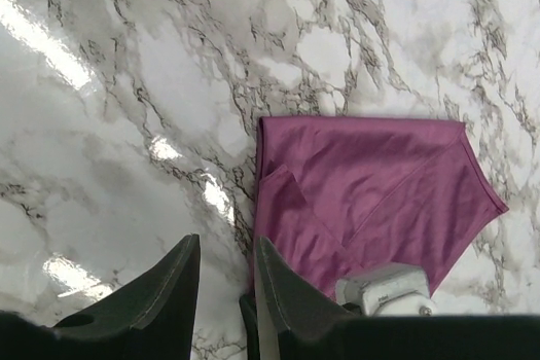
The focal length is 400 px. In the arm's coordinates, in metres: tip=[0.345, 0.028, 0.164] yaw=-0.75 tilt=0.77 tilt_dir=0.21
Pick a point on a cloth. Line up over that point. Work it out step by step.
Cloth: pixel (358, 194)
Spot straight below the gripper: (128, 173)
Gap right in the image ≈ 0.209 m
Gap up in the image ≈ -0.043 m
Image right, in the arm's axes = (cos(yaw), sin(yaw)) = (cos(-0.75), sin(-0.75)) = (0.732, -0.682)
Image up, in the arm's axes = (-sin(yaw), cos(yaw)) = (0.682, 0.732)
Move = gap right × image right + gap up × image up = 0.209 × (0.732, -0.682) + (-0.043) × (0.682, 0.732) = (0.124, -0.174) m
Goal = tip + move = (0.345, 0.028) + (0.124, -0.174) = (0.469, -0.146) m
Distance to move = √(0.124² + (-0.174)²) = 0.214 m
Already lined up (within 0.02 m)? 0.214 ≥ 0.02, so no
